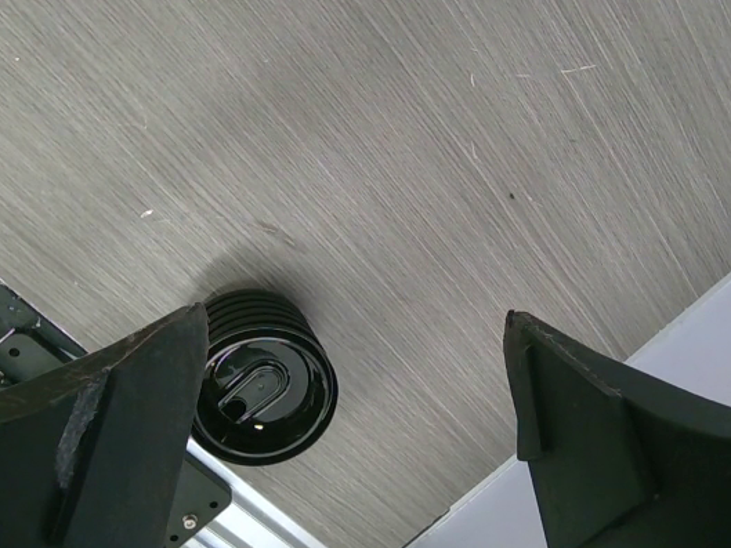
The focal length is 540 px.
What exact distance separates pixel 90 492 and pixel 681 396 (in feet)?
0.32

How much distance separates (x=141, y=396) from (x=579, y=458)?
83 mm

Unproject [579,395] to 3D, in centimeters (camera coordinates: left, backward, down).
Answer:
(-3.9, -9.8, 2.2)

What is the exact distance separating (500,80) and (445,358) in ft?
0.70

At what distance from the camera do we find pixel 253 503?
43.6cm

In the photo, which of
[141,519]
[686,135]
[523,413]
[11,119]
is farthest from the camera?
[686,135]

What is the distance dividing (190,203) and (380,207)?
0.13 m

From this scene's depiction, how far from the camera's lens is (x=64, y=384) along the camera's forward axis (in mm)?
89

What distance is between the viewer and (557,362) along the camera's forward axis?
108mm

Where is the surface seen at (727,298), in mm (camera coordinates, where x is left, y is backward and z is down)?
(-328, -488, 22)

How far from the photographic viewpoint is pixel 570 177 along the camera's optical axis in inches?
16.00

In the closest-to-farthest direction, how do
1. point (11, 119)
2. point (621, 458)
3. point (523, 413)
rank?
1. point (621, 458)
2. point (523, 413)
3. point (11, 119)

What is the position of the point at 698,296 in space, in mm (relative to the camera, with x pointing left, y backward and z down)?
(-292, -472, 19)

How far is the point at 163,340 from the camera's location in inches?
4.58

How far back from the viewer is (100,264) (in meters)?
0.35

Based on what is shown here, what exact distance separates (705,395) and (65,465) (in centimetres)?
49.7

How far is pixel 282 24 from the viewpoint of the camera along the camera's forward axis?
1.076 ft

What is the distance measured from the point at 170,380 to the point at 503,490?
1.507 feet

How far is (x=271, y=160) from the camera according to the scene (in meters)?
0.35

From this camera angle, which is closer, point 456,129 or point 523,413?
point 523,413

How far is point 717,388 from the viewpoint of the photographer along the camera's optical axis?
44.6 centimetres

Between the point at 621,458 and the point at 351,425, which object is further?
the point at 351,425
